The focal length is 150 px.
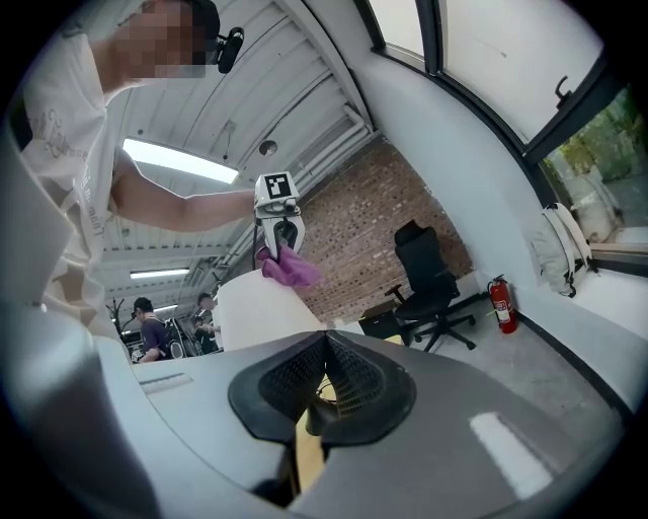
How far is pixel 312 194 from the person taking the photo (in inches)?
94.41

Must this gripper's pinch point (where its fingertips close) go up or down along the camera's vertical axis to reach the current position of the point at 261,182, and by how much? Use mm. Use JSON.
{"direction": "up", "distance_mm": 203}

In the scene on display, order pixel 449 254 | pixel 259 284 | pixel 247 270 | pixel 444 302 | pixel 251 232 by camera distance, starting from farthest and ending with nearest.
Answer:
pixel 247 270, pixel 251 232, pixel 449 254, pixel 444 302, pixel 259 284

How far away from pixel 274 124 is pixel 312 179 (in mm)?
931

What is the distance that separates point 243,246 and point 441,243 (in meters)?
3.415

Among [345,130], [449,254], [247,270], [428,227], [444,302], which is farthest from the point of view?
[247,270]

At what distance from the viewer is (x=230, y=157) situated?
1.537m

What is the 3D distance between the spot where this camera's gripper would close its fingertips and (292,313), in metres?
0.168

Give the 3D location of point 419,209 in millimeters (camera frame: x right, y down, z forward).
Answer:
(1151, -568, 1689)

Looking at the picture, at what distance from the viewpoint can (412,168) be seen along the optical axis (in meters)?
1.682

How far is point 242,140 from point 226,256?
2434 mm

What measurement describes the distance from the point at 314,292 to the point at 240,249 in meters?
1.864

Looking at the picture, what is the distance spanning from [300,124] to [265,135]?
462mm

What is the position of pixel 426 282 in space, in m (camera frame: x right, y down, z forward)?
(1.019, 0.278, 1.388)

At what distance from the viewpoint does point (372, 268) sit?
2013 millimetres

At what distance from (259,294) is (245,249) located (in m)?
3.297

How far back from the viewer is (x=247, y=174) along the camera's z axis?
6.377 feet

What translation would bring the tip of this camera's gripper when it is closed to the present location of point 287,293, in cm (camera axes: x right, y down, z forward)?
(-6.9, 2.1, 17.8)

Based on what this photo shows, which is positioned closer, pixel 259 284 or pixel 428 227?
pixel 259 284

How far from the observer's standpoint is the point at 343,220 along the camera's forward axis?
2.169 m

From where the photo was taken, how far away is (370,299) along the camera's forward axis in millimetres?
2041

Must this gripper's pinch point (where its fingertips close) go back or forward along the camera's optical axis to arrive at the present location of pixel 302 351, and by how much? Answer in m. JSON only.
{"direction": "back", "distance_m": 0.028}

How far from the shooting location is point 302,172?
1975 mm

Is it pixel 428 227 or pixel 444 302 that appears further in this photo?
pixel 428 227

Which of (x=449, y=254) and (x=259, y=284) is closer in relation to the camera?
(x=259, y=284)

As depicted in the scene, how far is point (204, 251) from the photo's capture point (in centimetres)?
276.7

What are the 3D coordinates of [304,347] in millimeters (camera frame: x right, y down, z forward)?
(-13, 55, 82)
